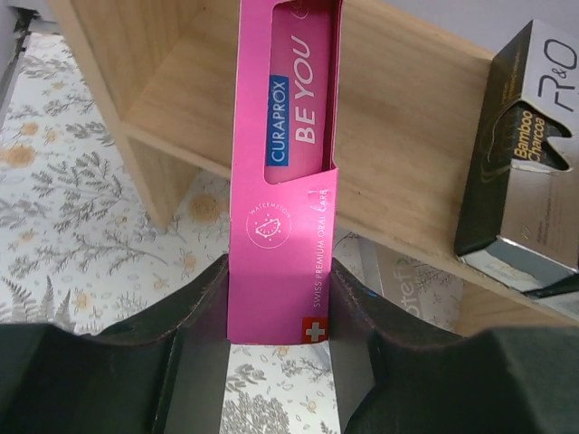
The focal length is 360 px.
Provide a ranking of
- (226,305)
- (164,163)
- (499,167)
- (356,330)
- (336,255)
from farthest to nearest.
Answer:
(336,255) > (164,163) > (499,167) > (226,305) > (356,330)

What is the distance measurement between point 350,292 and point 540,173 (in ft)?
0.576

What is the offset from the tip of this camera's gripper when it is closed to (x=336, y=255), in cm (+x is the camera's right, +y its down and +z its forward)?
(6.8, 2.5, 29.0)

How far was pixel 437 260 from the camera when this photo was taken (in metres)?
0.224

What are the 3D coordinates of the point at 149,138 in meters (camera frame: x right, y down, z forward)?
(-0.082, -0.051, 0.219)

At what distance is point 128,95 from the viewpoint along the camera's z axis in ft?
0.681

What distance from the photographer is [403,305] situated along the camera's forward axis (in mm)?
392

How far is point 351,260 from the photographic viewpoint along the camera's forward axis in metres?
0.440

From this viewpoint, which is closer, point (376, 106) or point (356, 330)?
point (356, 330)

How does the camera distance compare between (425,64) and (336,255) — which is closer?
(425,64)

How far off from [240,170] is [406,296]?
329 mm

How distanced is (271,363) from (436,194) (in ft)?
0.832

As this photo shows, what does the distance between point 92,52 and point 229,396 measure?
331mm

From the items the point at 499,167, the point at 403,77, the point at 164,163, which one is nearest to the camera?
the point at 499,167

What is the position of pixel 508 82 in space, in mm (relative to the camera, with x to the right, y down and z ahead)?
(160, -97, 247)

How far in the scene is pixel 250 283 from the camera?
12.6 centimetres

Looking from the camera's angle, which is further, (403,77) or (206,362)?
(403,77)

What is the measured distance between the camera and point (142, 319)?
0.080m

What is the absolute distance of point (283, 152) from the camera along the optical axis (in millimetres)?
131

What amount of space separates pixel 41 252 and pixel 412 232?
379 mm

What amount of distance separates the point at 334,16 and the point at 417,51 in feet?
0.568

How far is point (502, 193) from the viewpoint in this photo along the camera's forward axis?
0.657 feet

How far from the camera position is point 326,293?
125 mm

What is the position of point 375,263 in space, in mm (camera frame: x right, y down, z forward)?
(107, 50, 407)

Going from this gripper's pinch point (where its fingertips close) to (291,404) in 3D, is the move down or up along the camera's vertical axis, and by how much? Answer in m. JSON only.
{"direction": "down", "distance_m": 0.177}

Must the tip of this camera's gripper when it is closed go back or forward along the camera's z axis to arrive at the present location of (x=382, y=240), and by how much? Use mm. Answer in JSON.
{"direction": "forward", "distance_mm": 76}

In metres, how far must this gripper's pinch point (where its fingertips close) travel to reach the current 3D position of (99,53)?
0.131
